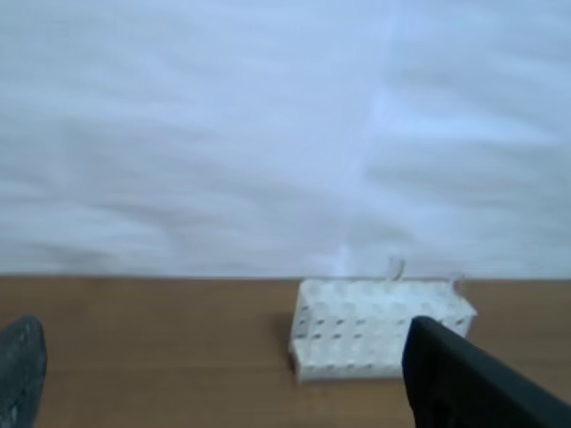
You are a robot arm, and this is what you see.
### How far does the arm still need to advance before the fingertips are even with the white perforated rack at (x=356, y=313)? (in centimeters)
Approximately 29.7 cm.

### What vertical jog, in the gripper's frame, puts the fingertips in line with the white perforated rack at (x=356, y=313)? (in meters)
You'd move 0.266 m down.

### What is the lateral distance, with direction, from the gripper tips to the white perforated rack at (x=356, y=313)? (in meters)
From here, 0.127 m right.

